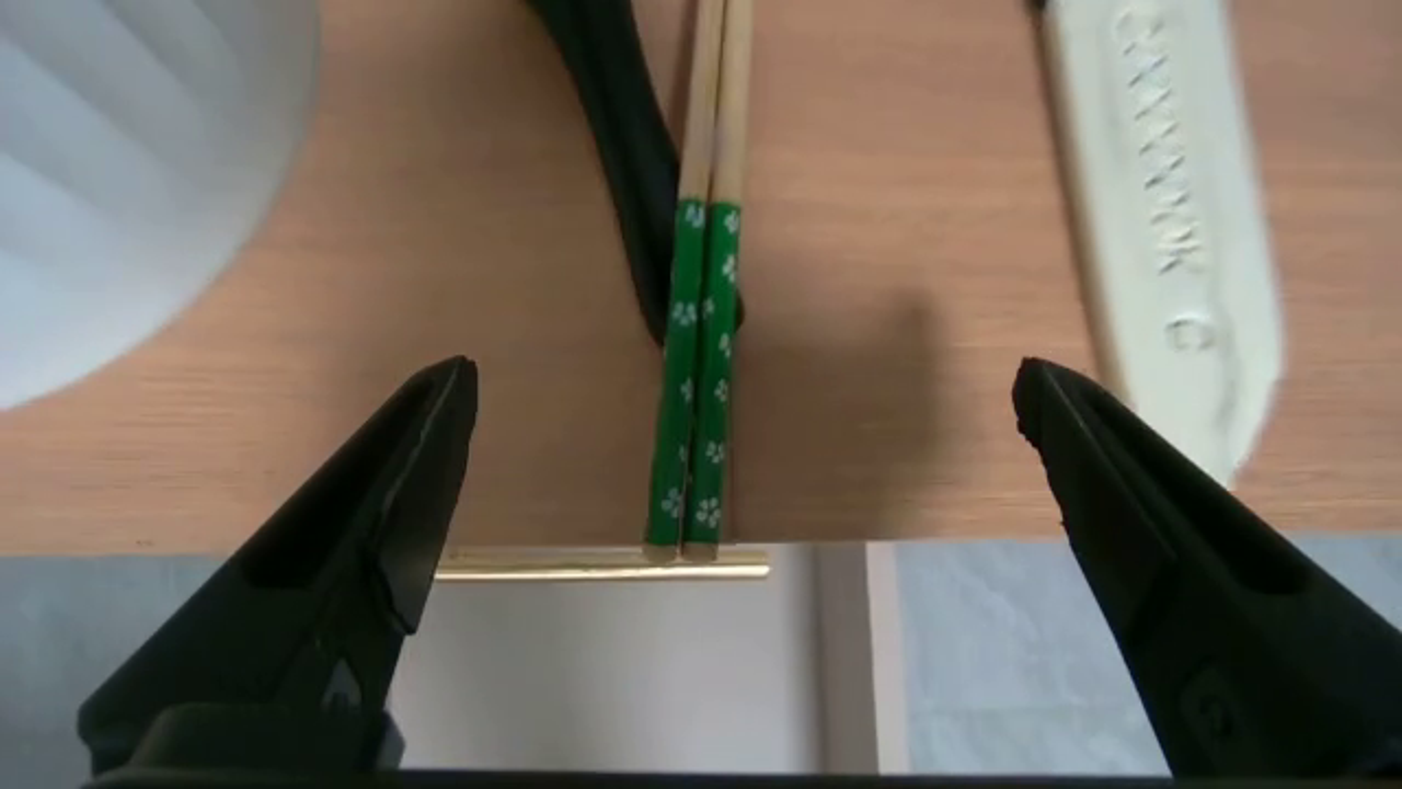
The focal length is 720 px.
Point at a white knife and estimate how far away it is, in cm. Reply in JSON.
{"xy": [1159, 220], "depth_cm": 18.8}
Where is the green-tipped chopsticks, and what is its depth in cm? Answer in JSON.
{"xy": [706, 329], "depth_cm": 15.7}
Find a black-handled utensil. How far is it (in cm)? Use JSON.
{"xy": [625, 178], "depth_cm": 16.8}
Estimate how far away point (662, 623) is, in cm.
55.4
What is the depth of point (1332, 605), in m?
0.072
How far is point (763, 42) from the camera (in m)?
0.199
